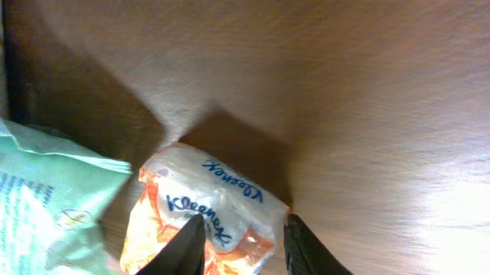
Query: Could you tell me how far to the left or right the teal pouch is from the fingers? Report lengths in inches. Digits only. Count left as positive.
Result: 2.7
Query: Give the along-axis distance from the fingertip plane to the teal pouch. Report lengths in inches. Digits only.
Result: 0.3
